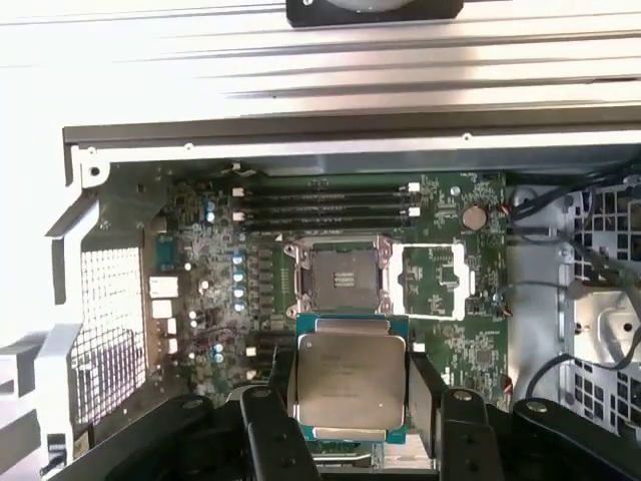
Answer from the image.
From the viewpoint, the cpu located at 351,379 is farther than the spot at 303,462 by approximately 8.0 centimeters.
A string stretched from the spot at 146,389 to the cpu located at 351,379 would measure 22.4 centimeters.
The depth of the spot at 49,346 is 20.7 centimeters.
